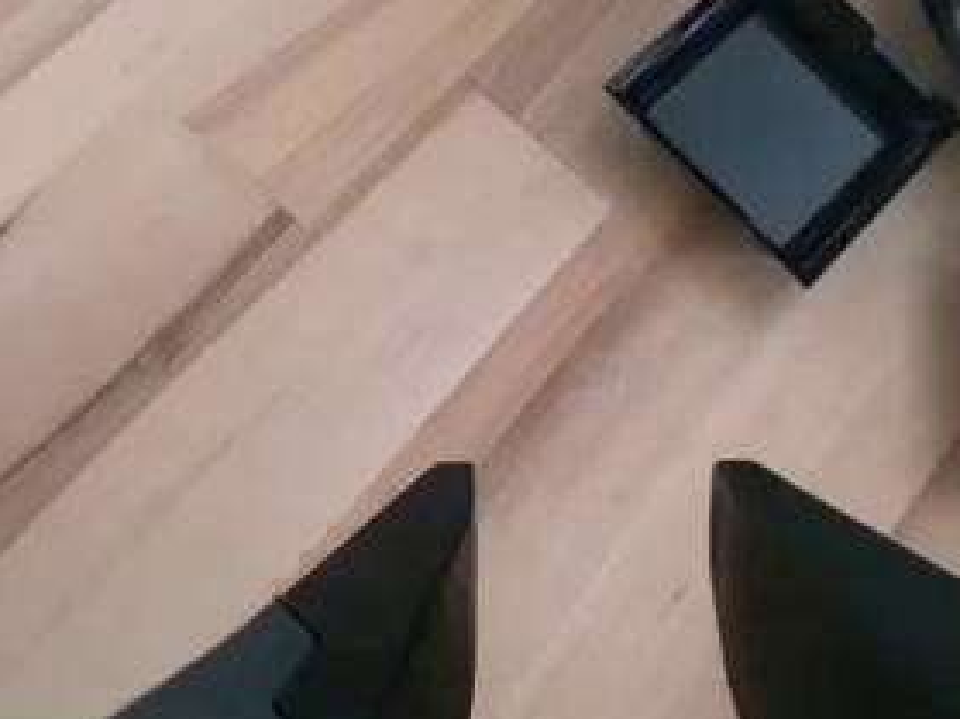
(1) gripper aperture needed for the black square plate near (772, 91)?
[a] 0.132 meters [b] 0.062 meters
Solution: b
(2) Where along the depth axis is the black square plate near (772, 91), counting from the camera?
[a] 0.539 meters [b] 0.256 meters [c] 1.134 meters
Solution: b
